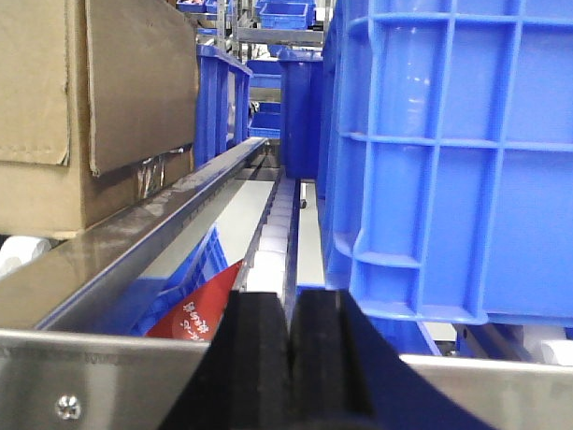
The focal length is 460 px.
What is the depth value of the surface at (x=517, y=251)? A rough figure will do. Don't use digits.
Two hundred twenty-three millimetres
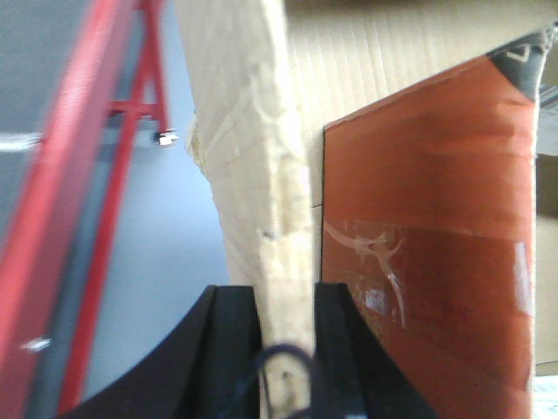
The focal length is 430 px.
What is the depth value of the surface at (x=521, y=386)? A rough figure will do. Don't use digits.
One hundred forty millimetres
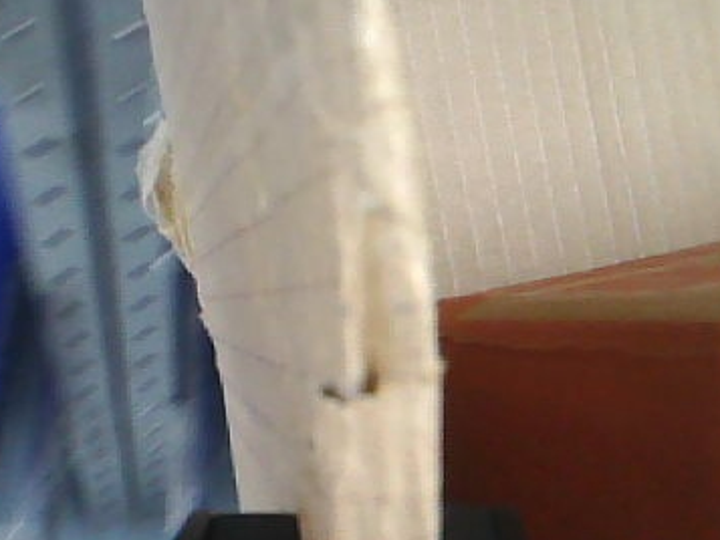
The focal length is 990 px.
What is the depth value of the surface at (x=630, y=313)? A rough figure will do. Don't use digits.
One hundred sixty-six millimetres
